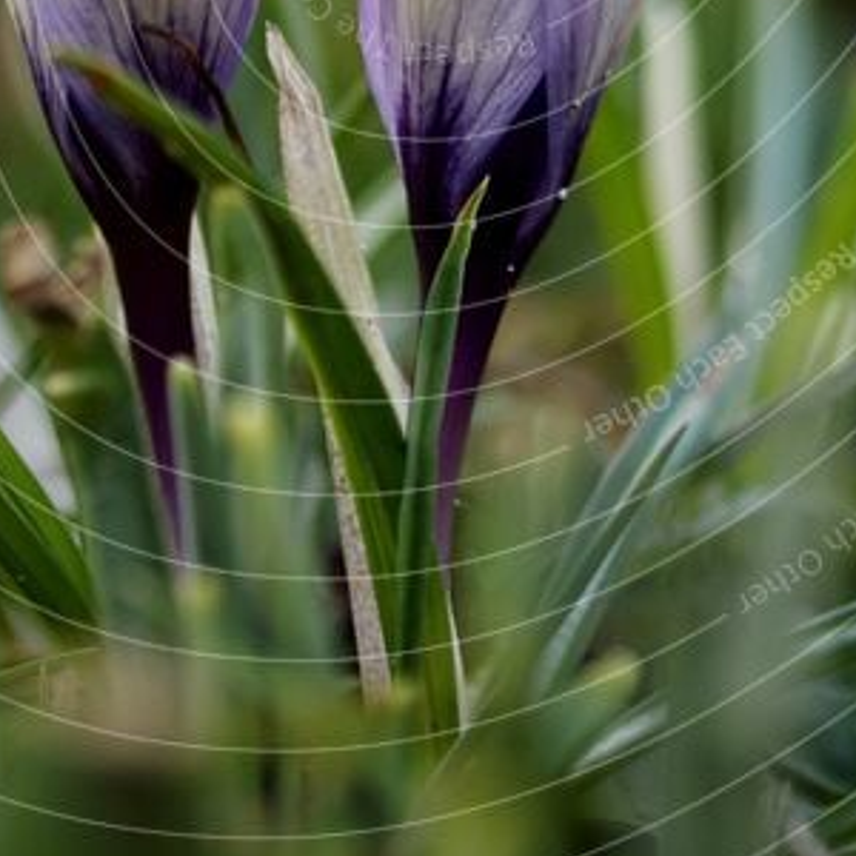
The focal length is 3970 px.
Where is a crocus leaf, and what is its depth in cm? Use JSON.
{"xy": [303, 301], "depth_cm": 30.7}
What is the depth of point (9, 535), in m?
0.32
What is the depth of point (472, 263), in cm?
32.4
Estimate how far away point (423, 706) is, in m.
0.31
